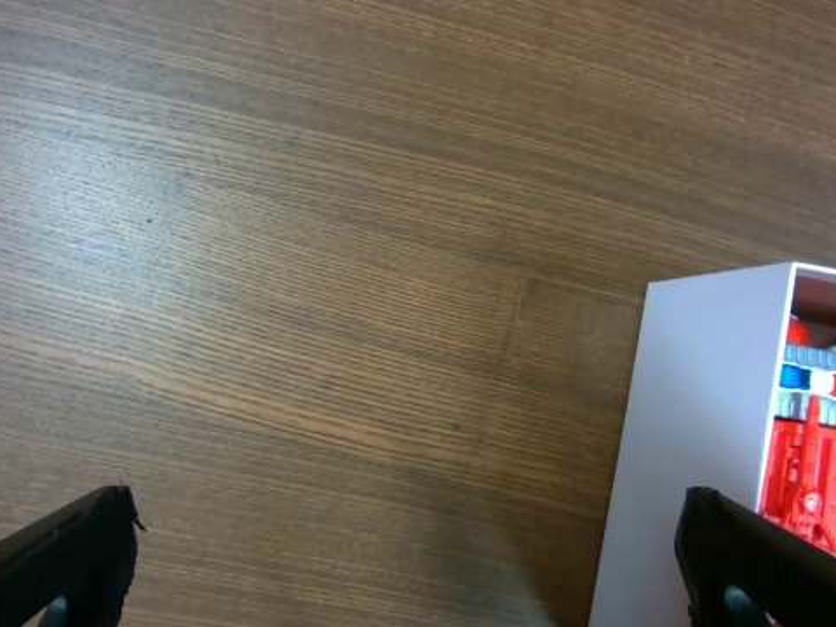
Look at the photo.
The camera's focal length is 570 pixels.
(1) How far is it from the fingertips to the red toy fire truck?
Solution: 18.7 cm
